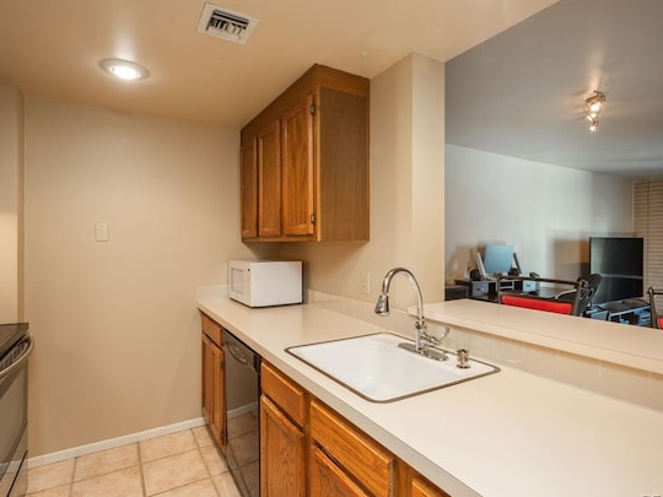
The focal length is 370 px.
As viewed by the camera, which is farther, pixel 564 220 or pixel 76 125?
pixel 564 220

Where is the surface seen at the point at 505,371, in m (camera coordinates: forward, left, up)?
(1.27, -0.59, -0.42)

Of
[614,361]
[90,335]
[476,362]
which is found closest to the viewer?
[614,361]

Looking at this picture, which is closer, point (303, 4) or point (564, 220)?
point (303, 4)

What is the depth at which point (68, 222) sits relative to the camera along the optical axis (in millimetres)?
2261

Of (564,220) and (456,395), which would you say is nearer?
(456,395)

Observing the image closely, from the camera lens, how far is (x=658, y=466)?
2.50 feet

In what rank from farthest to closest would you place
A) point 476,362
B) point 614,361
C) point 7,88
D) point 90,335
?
point 90,335 > point 7,88 > point 476,362 > point 614,361

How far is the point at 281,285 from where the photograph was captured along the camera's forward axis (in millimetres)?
2512

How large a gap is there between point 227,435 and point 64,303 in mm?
1286

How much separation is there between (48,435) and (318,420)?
2036 mm

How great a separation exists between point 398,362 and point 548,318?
24.6 inches

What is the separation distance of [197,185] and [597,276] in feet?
10.8

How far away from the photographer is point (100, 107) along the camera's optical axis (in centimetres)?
234

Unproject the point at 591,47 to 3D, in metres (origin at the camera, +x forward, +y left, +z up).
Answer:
(1.91, -1.32, 1.02)

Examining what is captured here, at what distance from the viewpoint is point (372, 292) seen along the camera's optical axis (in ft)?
6.52

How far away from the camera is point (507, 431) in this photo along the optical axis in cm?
88

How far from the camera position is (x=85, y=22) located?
1469mm

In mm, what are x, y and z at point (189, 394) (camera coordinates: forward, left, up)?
(2623, 1001, -1031)

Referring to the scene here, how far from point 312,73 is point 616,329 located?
1.67m

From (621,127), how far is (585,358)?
3270 millimetres

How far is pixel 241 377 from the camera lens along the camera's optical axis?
1.84 metres

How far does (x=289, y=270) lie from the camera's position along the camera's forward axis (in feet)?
8.37
